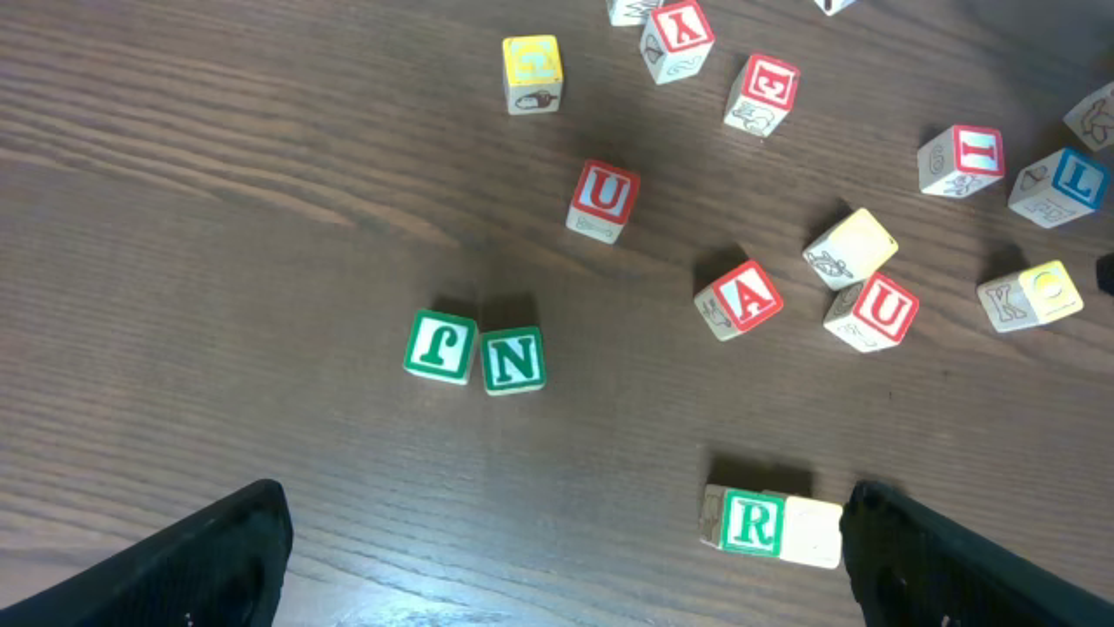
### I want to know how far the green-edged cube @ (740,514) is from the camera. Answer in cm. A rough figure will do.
It's 27 cm away.

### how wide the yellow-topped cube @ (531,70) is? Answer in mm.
Something like 31 mm.

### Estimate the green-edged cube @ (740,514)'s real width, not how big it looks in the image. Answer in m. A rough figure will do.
I'd put it at 0.04 m.

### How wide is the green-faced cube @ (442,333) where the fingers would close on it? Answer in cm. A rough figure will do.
I'd put it at 3 cm.

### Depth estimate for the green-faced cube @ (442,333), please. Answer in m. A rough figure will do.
Its depth is about 0.27 m.

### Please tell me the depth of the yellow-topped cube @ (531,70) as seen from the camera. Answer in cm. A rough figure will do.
It's roughly 31 cm from the lens.

